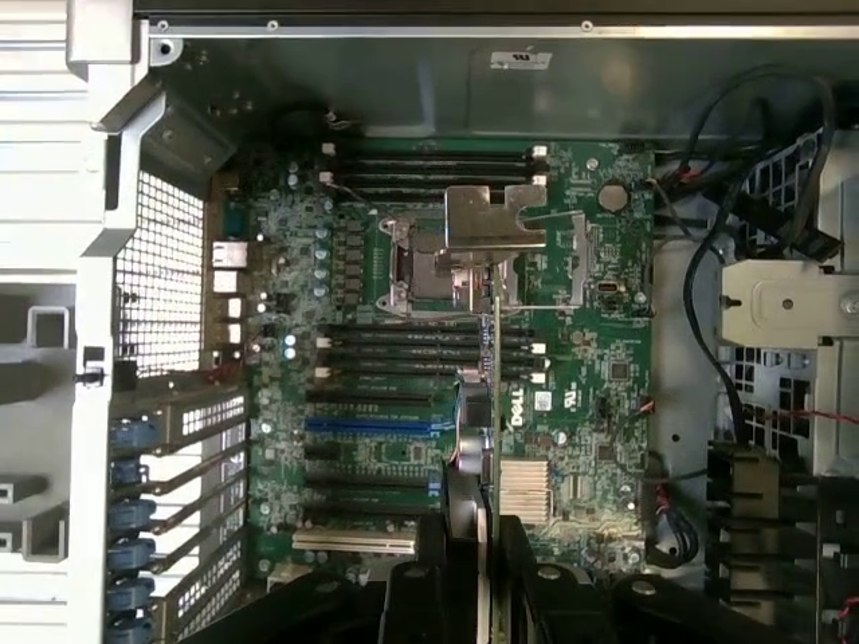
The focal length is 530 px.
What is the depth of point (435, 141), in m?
0.379
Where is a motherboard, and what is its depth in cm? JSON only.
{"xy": [365, 325], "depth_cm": 37.7}
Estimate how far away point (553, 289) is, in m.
0.375
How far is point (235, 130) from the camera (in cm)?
33.8
